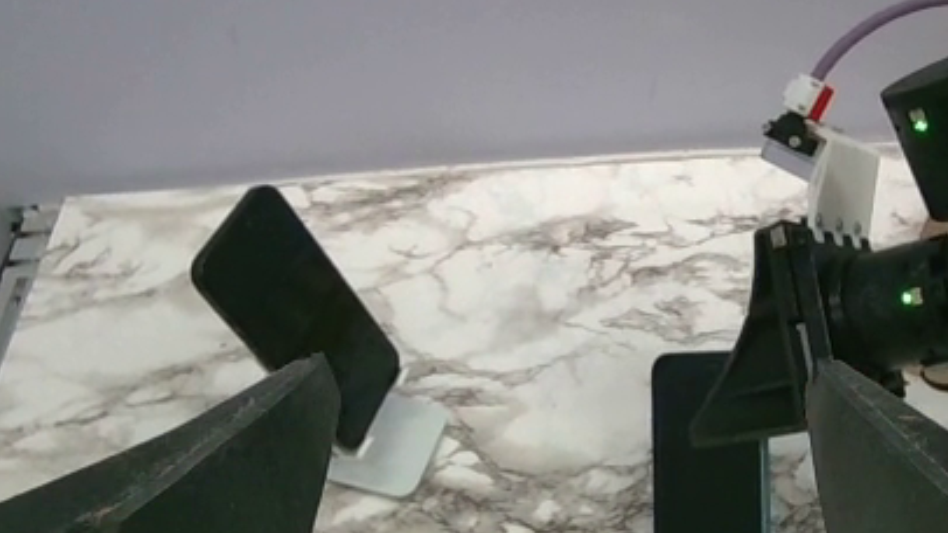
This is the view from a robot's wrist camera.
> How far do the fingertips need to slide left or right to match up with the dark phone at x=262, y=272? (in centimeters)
16.9cm left or so.
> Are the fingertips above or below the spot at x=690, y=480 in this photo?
In the photo, the fingertips are above the spot at x=690, y=480.
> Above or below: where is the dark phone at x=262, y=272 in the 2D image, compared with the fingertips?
In the 2D image, the dark phone at x=262, y=272 is above the fingertips.
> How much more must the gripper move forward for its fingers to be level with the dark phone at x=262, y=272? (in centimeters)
Something like 21.4cm.
